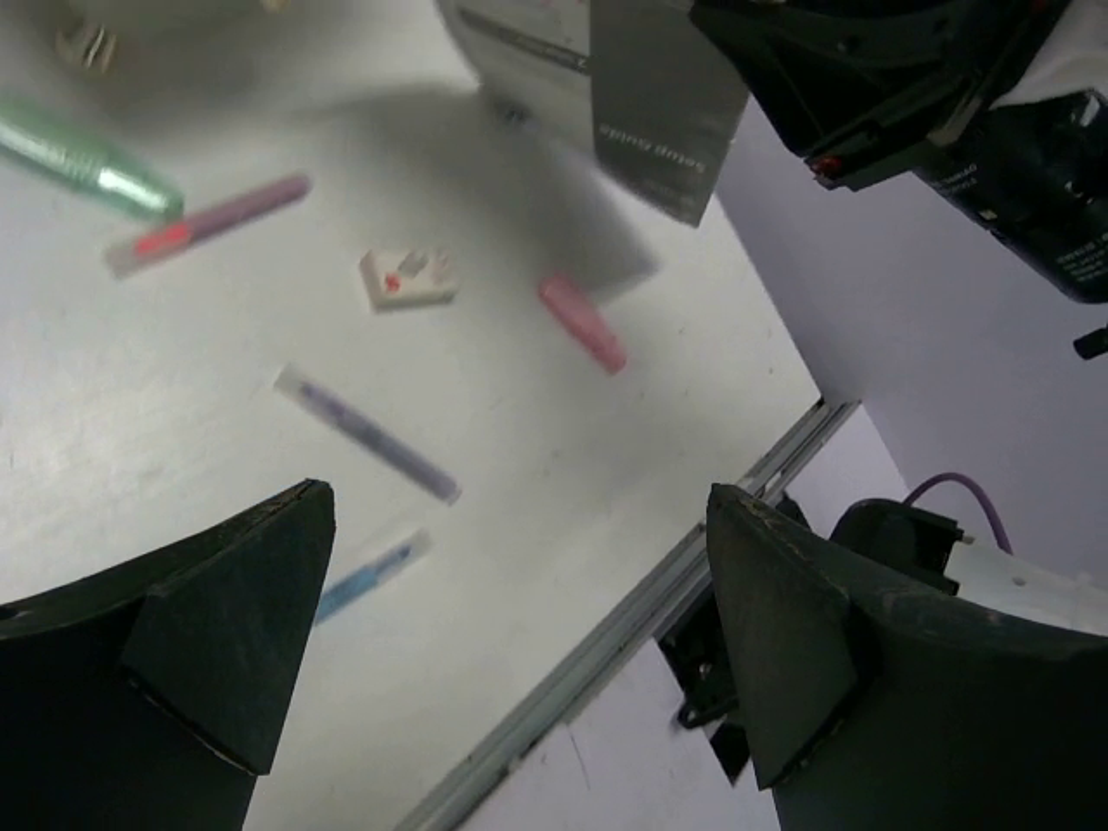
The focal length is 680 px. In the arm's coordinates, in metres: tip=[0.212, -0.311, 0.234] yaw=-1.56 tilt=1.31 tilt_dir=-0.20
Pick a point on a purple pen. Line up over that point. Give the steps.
Purple pen: at (128, 258)
Spot straight below the gripper: (237, 590)
Error right in the picture ~ -0.074 m
Error up in the picture ~ 0.153 m
Picture right, in the arm's axes = (cos(yaw), sin(yaw)) = (cos(-1.56), sin(-1.56)) = (0.011, -1.000)
Picture up, in the arm's axes = (-sin(yaw), cos(yaw)) = (1.000, 0.011)
Move = error right * picture right + error up * picture up = -0.074 * (0.011, -1.000) + 0.153 * (1.000, 0.011) = (0.152, 0.076) m
New position = tip + move = (0.212, -0.311) + (0.152, 0.076) = (0.364, -0.235) m
Length of the move = sqrt(0.152**2 + 0.076**2) = 0.170 m
Lined up to begin with (within 0.02 m)? 0.170 >= 0.02, so no
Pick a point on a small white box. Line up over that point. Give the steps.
Small white box: at (402, 277)
Spot straight below the gripper: (237, 590)
Error right in the picture ~ 0.061 m
Error up in the picture ~ 0.183 m
Picture right, in the arm's axes = (cos(yaw), sin(yaw)) = (cos(-1.56), sin(-1.56)) = (0.011, -1.000)
Picture up, in the arm's axes = (-sin(yaw), cos(yaw)) = (1.000, 0.011)
Move = error right * picture right + error up * picture up = 0.061 * (0.011, -1.000) + 0.183 * (1.000, 0.011) = (0.184, -0.059) m
New position = tip + move = (0.212, -0.311) + (0.184, -0.059) = (0.396, -0.370) m
Length of the move = sqrt(0.184**2 + (-0.059)**2) = 0.193 m
Lined up to begin with (within 0.02 m)? 0.193 >= 0.02, so no
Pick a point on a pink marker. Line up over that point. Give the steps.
Pink marker: at (563, 298)
Spot straight below the gripper: (237, 590)
Error right in the picture ~ 0.184 m
Error up in the picture ~ 0.214 m
Picture right, in the arm's axes = (cos(yaw), sin(yaw)) = (cos(-1.56), sin(-1.56)) = (0.011, -1.000)
Picture up, in the arm's axes = (-sin(yaw), cos(yaw)) = (1.000, 0.011)
Move = error right * picture right + error up * picture up = 0.184 * (0.011, -1.000) + 0.214 * (1.000, 0.011) = (0.216, -0.182) m
New position = tip + move = (0.212, -0.311) + (0.216, -0.182) = (0.428, -0.493) m
Length of the move = sqrt(0.216**2 + (-0.182)**2) = 0.282 m
Lined up to begin with (within 0.02 m)? 0.282 >= 0.02, so no
